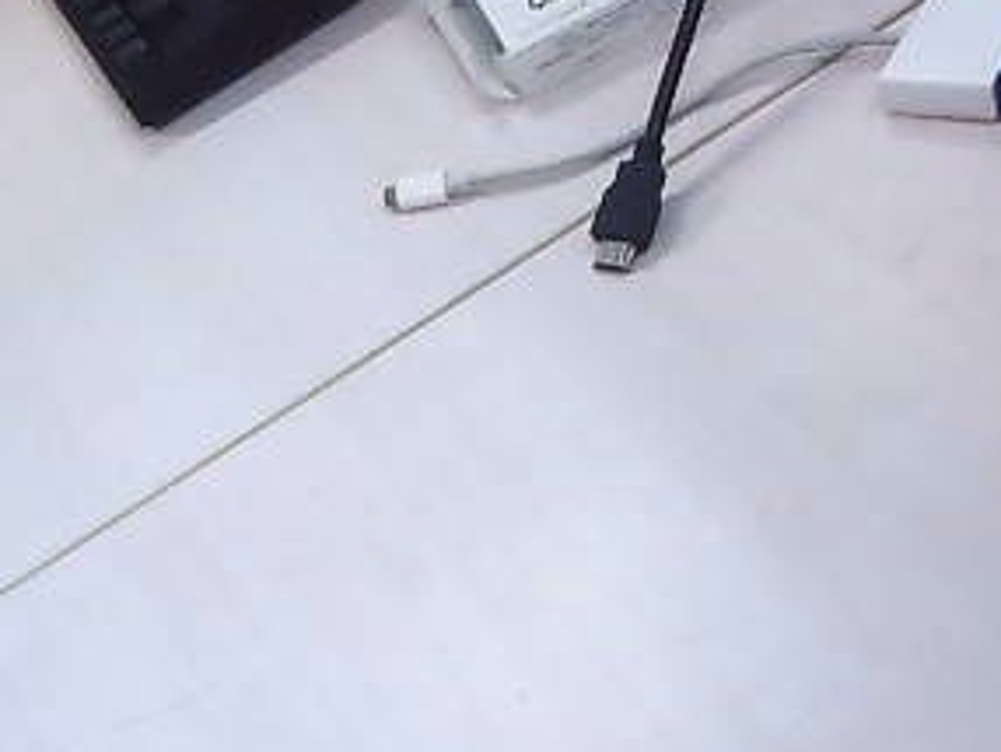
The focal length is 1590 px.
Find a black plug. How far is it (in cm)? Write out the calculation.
Pixel: (624, 229)
Edges: (602, 270), (660, 154)
Apparent size = √((660 - 602)² + (270 - 154)²) = 130 px
Real size ≈ 4.5 cm
Distance = focal length × real size / apparent size = 1590 × 4.5 / 130 = 55.0 cm
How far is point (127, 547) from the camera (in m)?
0.55
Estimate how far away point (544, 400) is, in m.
0.52
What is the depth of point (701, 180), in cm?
55.7
